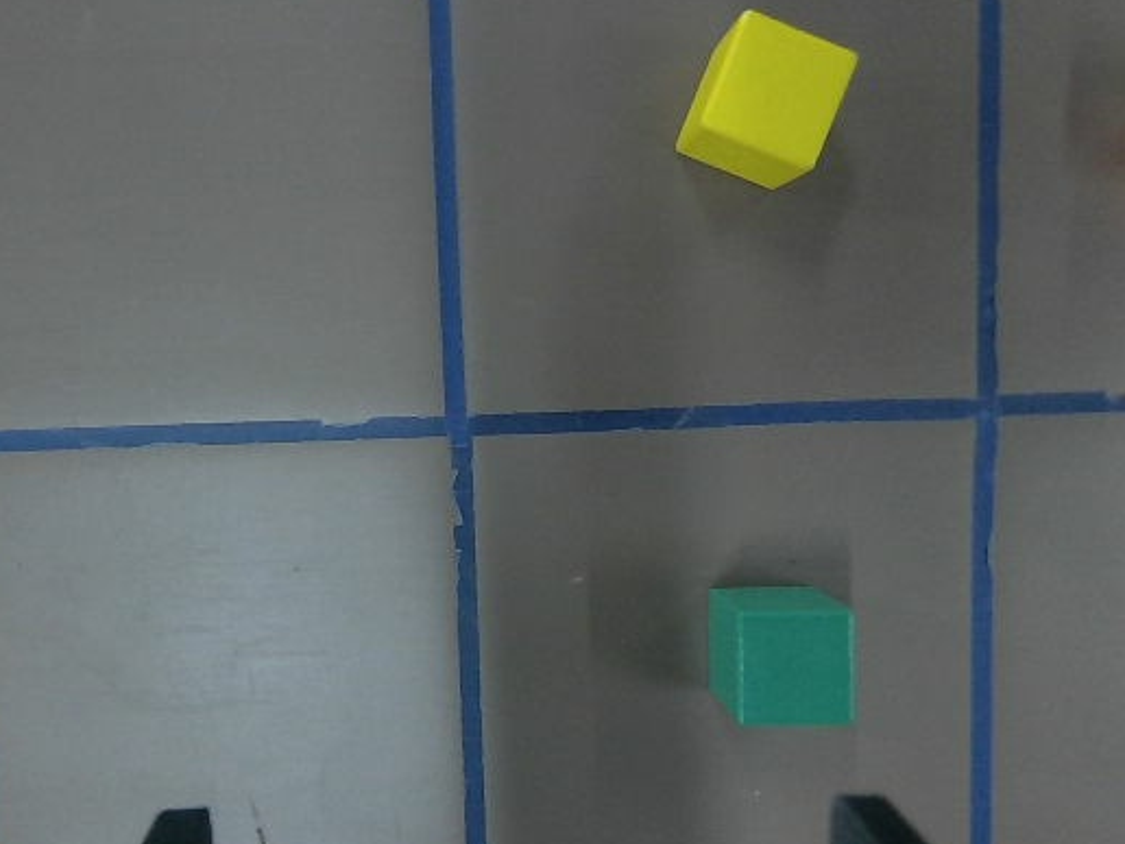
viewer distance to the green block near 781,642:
17.0 inches
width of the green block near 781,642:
2.4 inches
